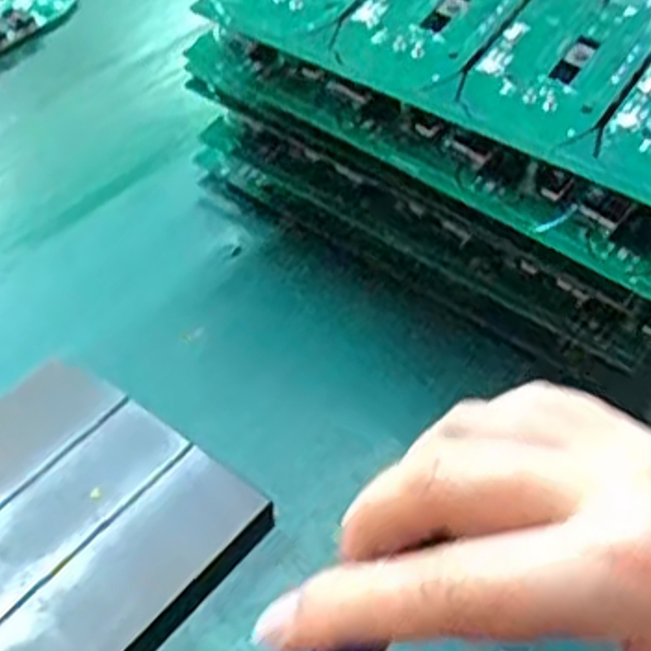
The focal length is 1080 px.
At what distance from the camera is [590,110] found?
33.7cm

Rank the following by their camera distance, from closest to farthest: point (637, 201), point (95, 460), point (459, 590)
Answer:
point (459, 590) < point (637, 201) < point (95, 460)

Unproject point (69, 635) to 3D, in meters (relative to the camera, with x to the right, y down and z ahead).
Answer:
(-0.074, 0.090, 0.319)

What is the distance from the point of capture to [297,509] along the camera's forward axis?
0.36 meters

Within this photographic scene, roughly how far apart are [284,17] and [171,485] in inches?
6.20

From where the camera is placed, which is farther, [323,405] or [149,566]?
[323,405]

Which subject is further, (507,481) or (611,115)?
(611,115)

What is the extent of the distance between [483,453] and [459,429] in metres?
0.01

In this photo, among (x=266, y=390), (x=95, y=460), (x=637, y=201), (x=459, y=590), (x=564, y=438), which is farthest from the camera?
(x=266, y=390)

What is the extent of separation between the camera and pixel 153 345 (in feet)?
1.32

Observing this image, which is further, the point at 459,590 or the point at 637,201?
the point at 637,201

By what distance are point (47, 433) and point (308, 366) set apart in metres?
0.10

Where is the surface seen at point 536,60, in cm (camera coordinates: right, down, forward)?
(6.8, -8.5, 34.6)

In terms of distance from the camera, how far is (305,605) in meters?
0.23

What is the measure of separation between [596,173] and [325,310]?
12.7cm

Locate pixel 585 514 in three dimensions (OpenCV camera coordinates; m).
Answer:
(0.054, 0.039, 0.220)

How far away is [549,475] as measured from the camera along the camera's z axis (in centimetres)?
23.0

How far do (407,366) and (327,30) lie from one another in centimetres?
12.2

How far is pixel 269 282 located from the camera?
1.368ft

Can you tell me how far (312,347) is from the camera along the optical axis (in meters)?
0.40

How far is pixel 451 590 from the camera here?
215 mm

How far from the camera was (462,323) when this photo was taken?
1.303 feet

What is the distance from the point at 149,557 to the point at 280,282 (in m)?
0.13
